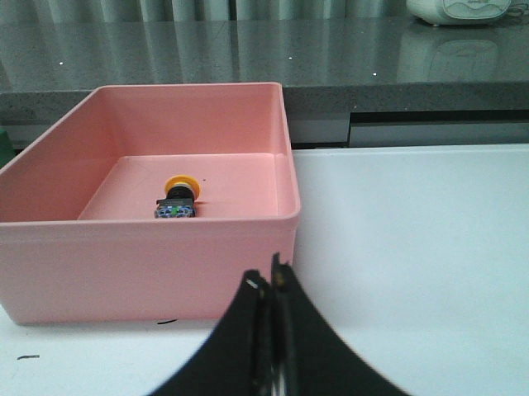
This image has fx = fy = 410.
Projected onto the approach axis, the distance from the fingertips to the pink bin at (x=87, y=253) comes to 15 cm.
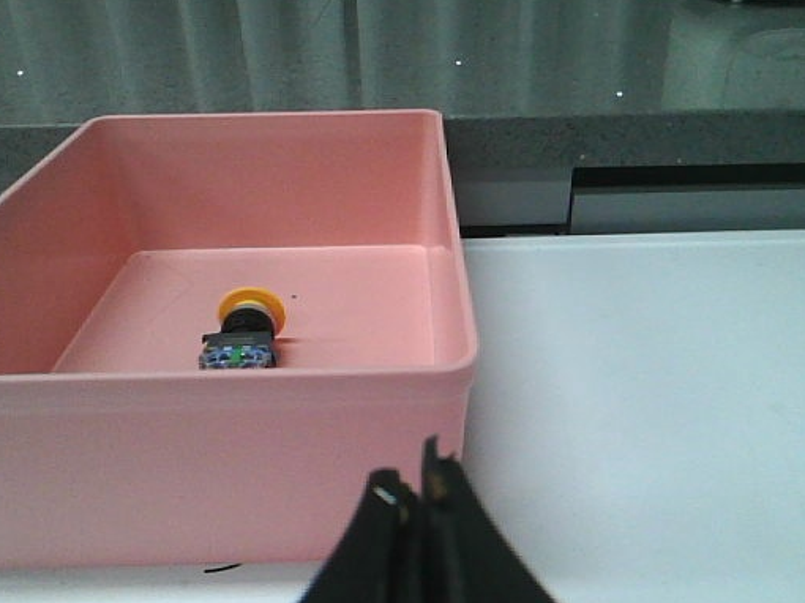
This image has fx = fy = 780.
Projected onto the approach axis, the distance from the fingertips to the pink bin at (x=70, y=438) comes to 15 cm.
